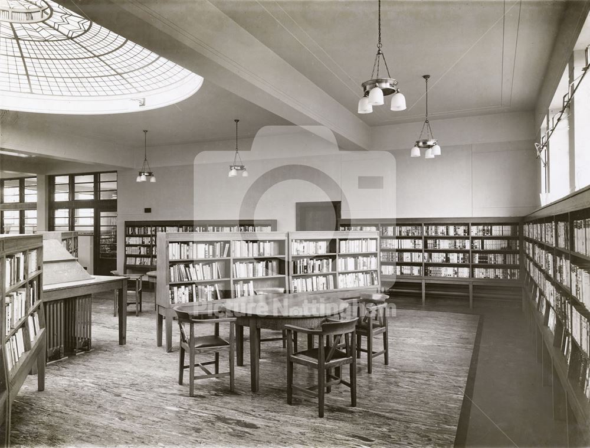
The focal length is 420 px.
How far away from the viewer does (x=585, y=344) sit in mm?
2721

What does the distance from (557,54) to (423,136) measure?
4.30 metres

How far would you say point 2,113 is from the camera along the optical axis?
8961mm

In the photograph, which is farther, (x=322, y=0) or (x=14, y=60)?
(x=14, y=60)

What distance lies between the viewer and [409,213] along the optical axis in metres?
10.0

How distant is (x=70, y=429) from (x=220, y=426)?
1198 millimetres

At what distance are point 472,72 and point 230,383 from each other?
5892 millimetres

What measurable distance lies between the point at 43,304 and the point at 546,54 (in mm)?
7360

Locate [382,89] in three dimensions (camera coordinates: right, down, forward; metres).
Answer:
(0.93, -1.44, 4.50)

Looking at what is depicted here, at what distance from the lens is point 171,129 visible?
408 inches

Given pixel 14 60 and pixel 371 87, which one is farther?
pixel 14 60

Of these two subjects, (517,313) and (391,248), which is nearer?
(517,313)

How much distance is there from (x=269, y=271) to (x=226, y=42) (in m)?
3.57

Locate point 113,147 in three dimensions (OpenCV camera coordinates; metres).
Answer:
(-5.03, -2.13, 11.69)

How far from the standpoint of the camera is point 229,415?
362cm

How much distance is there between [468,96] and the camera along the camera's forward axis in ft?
26.1

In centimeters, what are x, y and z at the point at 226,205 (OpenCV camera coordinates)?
(-188, -50, 1162)

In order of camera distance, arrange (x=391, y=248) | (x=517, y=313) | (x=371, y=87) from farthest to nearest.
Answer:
(x=391, y=248)
(x=517, y=313)
(x=371, y=87)

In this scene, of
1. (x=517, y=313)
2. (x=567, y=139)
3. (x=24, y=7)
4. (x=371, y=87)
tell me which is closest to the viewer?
(x=371, y=87)

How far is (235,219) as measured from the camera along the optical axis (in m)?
11.5

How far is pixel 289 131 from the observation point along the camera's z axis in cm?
1083

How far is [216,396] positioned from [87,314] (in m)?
2.48

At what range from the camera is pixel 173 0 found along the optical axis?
12.6 ft
